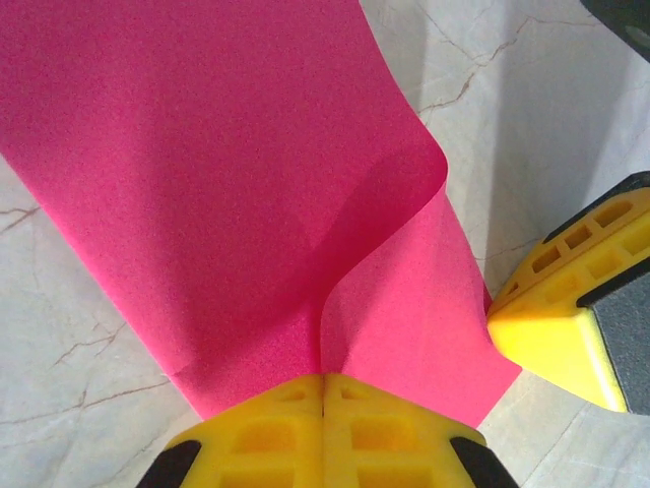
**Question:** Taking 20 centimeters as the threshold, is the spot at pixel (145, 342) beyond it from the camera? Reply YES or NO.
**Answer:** NO

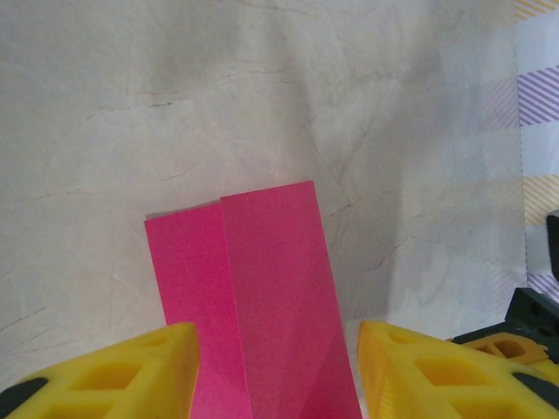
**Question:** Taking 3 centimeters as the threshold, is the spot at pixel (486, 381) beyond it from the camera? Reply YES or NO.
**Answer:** YES

